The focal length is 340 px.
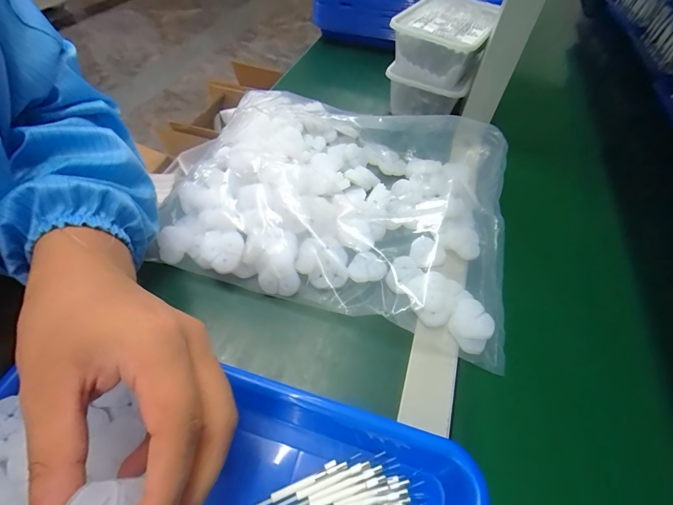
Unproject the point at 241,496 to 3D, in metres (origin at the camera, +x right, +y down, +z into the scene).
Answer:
(-0.064, 0.164, 0.227)

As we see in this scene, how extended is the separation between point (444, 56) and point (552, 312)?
536 millimetres

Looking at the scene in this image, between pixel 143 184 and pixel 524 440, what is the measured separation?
810 millimetres

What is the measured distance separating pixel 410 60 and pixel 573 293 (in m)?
0.539

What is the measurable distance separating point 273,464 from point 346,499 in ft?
0.181

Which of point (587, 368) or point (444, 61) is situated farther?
point (587, 368)

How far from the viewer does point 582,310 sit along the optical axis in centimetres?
63.3

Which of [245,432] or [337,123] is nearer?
[245,432]

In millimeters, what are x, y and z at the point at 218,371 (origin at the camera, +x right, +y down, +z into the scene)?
(-63, 63, 179)

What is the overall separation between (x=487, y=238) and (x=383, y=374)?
0.177 meters

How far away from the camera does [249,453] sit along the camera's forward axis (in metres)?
0.242

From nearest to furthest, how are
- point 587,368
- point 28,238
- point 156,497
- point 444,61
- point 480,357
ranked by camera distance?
point 156,497 → point 28,238 → point 480,357 → point 444,61 → point 587,368

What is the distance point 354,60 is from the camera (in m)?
0.597

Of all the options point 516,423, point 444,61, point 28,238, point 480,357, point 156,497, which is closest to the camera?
point 156,497

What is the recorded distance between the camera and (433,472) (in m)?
0.234

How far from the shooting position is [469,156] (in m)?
0.429

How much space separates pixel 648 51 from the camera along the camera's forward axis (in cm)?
73.5

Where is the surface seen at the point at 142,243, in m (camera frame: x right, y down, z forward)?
(-0.152, -0.007, 0.265)

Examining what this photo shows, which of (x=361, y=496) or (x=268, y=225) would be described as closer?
(x=361, y=496)

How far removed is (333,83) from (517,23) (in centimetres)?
33.7

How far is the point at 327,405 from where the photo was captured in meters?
0.236

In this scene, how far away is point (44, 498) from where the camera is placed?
0.133 m

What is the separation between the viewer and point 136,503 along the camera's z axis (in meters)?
0.146
